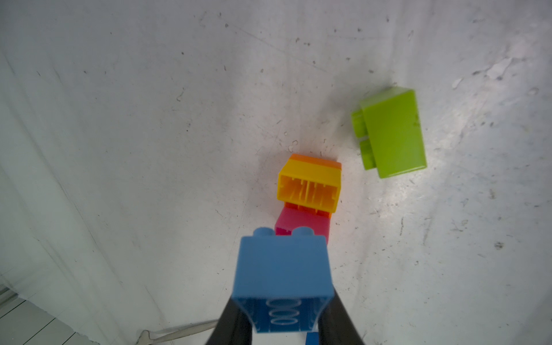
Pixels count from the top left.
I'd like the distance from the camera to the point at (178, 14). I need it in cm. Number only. 10.8
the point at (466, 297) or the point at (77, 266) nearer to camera point at (466, 297)
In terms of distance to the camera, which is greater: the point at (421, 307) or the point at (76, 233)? point at (76, 233)
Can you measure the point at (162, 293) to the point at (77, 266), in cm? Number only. 13.6
